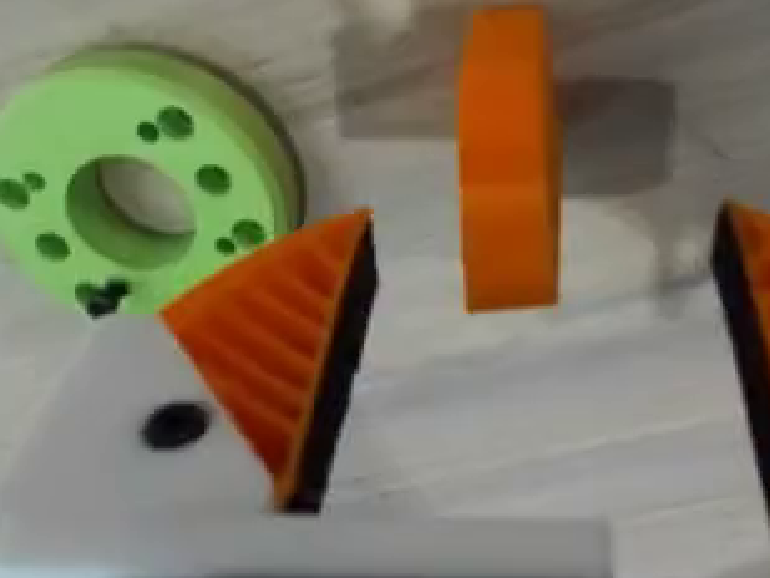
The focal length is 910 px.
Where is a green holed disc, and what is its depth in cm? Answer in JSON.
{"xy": [128, 103], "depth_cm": 25.1}
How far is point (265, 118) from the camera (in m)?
0.272
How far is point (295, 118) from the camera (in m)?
0.272
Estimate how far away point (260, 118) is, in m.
0.266
